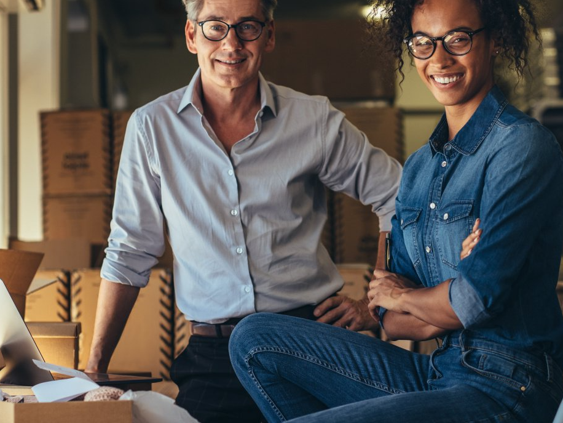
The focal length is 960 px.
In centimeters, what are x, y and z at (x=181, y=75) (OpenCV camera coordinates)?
(-112, -151, 1067)

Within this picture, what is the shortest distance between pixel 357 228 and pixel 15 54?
2.22 m

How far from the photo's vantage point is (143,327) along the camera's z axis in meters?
3.19

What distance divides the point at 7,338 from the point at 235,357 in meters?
0.44

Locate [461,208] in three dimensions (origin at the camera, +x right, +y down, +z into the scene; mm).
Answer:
(321, -6, 1753)

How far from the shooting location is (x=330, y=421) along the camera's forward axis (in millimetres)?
1550

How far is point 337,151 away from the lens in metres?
2.30

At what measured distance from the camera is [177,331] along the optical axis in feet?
10.5

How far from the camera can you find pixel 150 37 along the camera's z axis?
10.3m

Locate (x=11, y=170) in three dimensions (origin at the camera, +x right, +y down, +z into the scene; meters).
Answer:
(-1.44, -0.22, 5.07)

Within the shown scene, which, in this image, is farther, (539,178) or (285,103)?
(285,103)

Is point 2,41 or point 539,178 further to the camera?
point 2,41

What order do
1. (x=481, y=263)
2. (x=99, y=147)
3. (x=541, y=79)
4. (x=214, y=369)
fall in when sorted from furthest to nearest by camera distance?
(x=541, y=79) → (x=99, y=147) → (x=214, y=369) → (x=481, y=263)

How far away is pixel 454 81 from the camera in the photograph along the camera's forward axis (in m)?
1.82

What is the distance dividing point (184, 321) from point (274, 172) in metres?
1.11

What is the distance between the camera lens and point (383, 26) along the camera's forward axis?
2.08 m

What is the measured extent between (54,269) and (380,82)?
2.12m

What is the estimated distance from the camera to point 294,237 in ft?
7.27

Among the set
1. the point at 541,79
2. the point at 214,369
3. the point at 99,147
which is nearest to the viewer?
the point at 214,369

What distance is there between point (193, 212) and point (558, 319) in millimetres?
861

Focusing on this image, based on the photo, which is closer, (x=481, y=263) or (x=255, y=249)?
(x=481, y=263)

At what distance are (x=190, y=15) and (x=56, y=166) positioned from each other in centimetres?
260

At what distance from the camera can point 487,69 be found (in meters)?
1.84
